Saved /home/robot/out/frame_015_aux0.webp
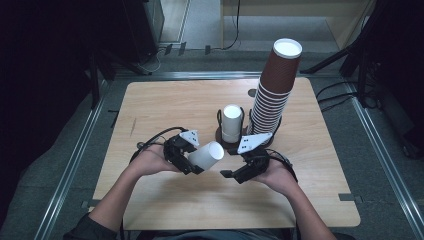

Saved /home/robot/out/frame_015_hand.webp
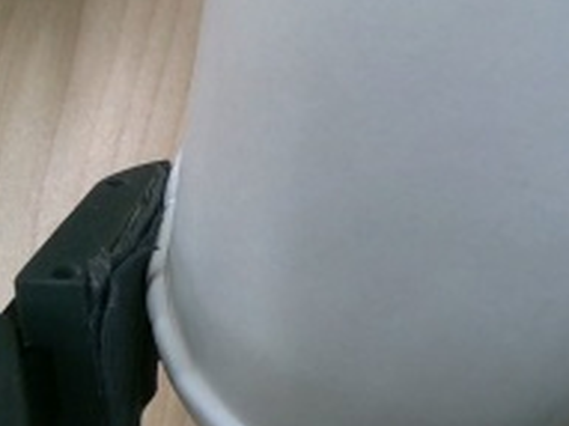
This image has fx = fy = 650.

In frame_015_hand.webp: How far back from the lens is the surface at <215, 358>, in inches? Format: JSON {"estimate_in": 2.9}
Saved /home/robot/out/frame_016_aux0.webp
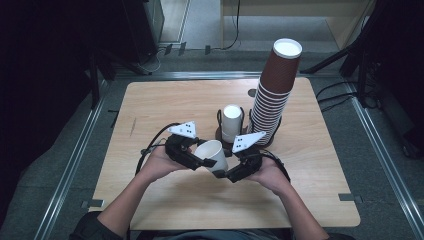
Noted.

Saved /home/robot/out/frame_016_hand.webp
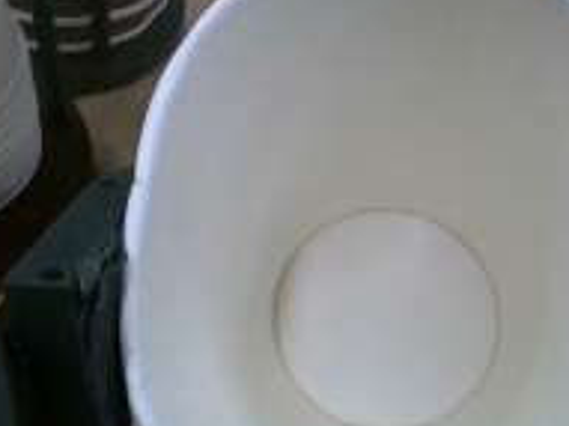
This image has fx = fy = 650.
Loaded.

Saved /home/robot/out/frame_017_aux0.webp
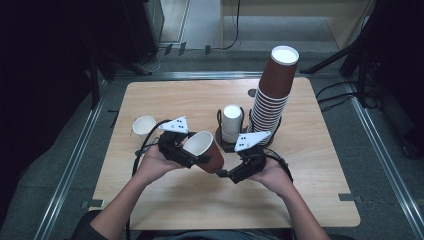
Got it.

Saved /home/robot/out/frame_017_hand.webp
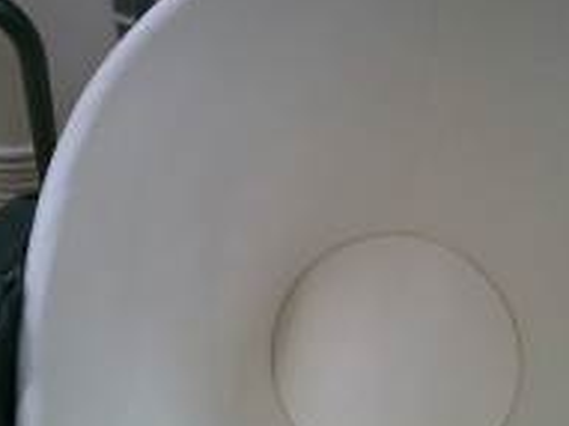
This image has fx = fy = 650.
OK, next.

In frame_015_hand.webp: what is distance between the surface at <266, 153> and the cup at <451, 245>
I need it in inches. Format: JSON {"estimate_in": 0.7}
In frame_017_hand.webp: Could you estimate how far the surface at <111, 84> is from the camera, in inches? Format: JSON {"estimate_in": 2.8}
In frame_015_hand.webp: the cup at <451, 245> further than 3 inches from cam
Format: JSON {"estimate": false}
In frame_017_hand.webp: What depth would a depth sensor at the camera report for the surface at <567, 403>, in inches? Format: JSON {"estimate_in": 3.7}
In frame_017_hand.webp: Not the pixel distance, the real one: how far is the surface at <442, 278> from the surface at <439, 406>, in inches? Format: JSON {"estimate_in": 0.9}
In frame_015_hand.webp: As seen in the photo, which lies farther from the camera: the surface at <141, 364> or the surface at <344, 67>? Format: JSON {"estimate": "surface at <141, 364>"}
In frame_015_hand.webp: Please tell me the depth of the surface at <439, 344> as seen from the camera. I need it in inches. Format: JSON {"estimate_in": 2.4}
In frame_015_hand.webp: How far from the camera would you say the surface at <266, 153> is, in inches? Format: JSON {"estimate_in": 2.4}
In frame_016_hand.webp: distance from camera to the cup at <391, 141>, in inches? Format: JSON {"estimate_in": 4.5}
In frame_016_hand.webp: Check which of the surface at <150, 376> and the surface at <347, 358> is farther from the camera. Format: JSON {"estimate": "surface at <347, 358>"}
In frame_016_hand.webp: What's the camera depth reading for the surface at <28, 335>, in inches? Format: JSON {"estimate_in": 2.7}
